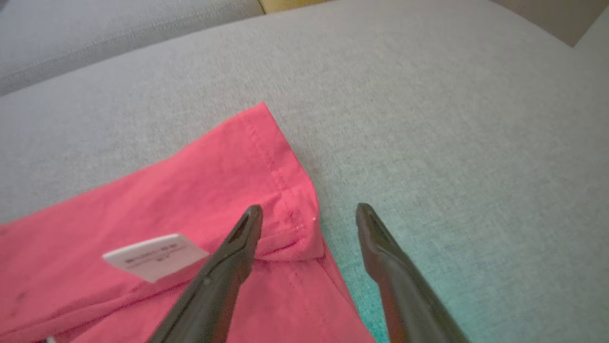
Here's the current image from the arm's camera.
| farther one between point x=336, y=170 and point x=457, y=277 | point x=336, y=170 |
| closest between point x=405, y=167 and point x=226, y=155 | point x=226, y=155 |
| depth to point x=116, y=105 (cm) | 19.7 |
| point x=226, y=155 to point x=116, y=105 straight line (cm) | 15.1 |
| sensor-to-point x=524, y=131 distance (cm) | 15.7 |
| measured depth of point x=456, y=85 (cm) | 18.1 |
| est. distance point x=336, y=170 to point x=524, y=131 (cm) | 13.4 |
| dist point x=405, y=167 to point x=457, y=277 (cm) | 6.7 |
